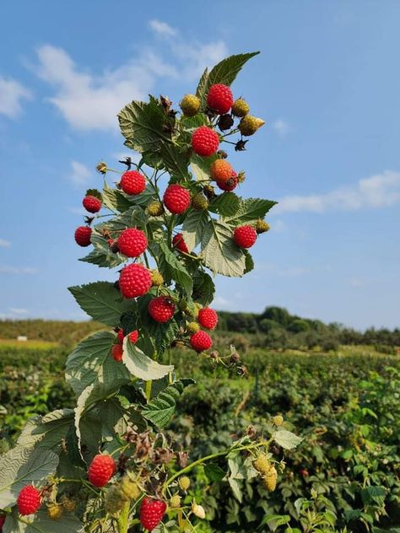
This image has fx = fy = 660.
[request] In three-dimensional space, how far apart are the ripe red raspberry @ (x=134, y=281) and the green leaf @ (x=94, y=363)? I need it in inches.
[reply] My estimate is 2.9 in.
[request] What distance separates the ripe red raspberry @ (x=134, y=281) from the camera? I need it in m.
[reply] The ripe red raspberry @ (x=134, y=281) sits about 0.400 m away.
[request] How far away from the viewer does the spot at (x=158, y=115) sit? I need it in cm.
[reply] Around 41.9 cm.
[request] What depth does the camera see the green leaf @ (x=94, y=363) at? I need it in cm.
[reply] I'd say 43.6 cm.
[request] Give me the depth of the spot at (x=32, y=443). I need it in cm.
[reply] Roughly 43.7 cm.
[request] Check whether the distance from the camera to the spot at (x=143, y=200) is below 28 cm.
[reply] no
